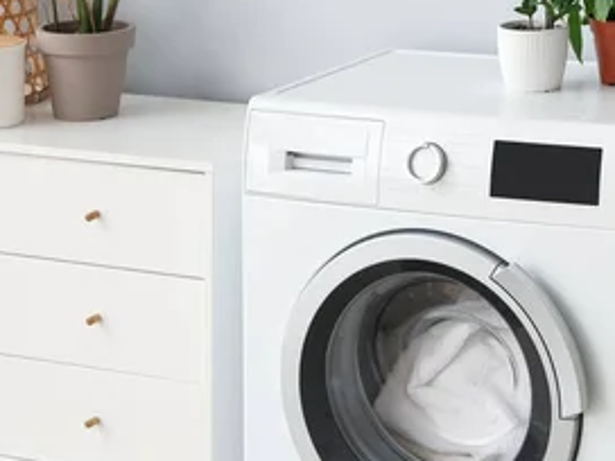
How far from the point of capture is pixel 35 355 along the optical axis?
329cm

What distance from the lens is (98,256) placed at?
3.20 m

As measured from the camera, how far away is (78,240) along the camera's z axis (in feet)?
10.5

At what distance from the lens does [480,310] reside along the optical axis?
2897 millimetres

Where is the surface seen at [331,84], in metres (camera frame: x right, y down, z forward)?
(0.03, -0.21, 3.03)

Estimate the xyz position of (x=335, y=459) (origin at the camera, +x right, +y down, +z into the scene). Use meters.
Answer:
(0.04, 0.32, 2.95)

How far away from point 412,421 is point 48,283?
2.08 ft

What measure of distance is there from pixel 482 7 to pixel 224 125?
44cm

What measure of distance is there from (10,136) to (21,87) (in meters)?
0.11

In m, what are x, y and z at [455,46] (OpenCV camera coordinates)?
(0.23, -0.29, 3.31)

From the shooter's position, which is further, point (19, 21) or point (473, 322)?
point (19, 21)

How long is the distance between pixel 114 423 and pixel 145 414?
0.06 metres

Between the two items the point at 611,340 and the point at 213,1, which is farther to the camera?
the point at 213,1

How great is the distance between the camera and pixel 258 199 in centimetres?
294

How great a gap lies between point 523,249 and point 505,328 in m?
0.16

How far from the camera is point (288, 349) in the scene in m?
2.94

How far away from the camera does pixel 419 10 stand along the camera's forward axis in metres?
3.33

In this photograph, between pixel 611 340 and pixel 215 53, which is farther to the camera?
pixel 215 53

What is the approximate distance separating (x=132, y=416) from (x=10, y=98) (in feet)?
1.78

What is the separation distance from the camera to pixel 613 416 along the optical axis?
275cm

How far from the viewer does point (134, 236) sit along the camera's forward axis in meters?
3.16
